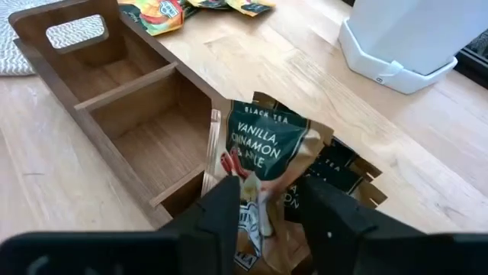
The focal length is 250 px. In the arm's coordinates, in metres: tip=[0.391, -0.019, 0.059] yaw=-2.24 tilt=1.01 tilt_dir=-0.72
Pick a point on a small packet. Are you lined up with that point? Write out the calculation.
Small packet: at (264, 141)
Spot straight below the gripper: (269, 180)
Offset right in the image ≈ -0.004 m
Offset up in the image ≈ 0.011 m
Image right, in the arm's axes = (cos(yaw), sin(yaw)) = (cos(-2.24), sin(-2.24)) = (-0.620, -0.784)
Image up, in the arm's axes = (-sin(yaw), cos(yaw)) = (0.784, -0.620)
Move = offset right × image right + offset up × image up = -0.004 × (-0.620, -0.784) + 0.011 × (0.784, -0.620) = (0.011, -0.004) m
Goal = tip + move = (0.391, -0.019) + (0.011, -0.004) = (0.402, -0.023) m
Distance to move = √(0.011² + (-0.004)²) = 0.012 m
Lined up (within 0.02 m)? 0.012 < 0.02, so yes
